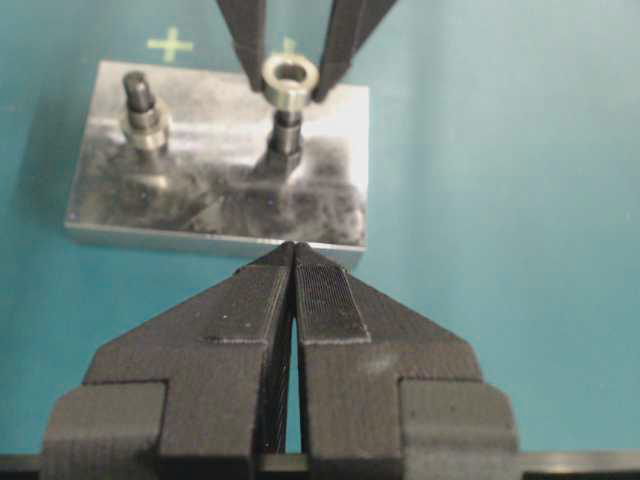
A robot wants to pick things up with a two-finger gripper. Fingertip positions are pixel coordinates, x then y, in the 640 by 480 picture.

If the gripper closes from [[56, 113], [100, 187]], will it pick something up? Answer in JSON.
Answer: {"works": false, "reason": "misses"}

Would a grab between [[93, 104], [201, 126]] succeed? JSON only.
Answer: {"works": true}

